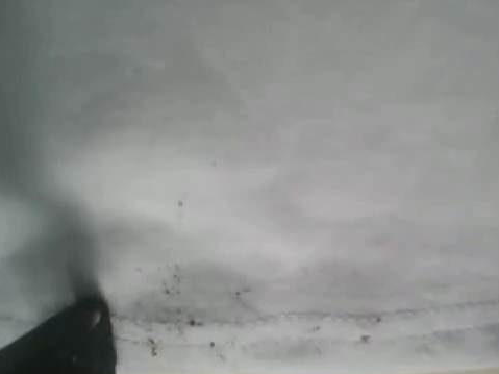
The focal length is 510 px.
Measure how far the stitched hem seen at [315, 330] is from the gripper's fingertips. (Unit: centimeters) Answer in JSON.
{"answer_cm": 0.4}
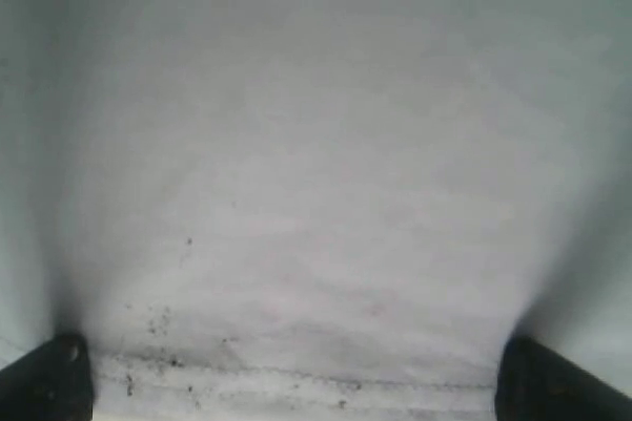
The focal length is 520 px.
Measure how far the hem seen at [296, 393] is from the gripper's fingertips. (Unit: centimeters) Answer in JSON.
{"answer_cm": 0.6}
